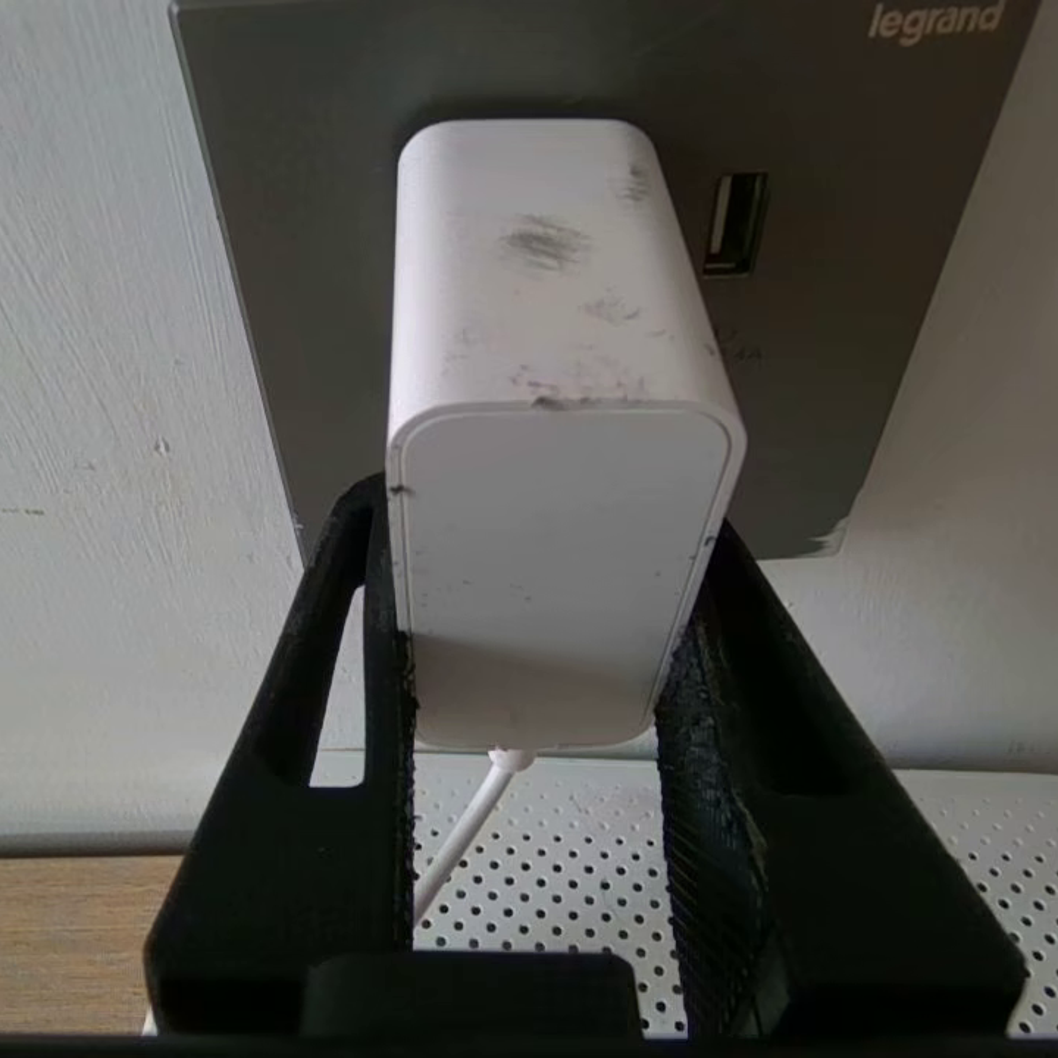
Input: Keeping the dark grey wall socket where it is, which way must the white adapter be moved to reach it, right or left?
[1] right [2] left
Output: 1
Input: Quick check: is the white adapter too wide for fingers that open to 50 millimetres?
[1] No [2] Yes
Output: 1
Input: Which way, up or down in the image, would the dark grey wall socket have to slide to end up at the white adapter?
[1] down [2] up
Output: 1
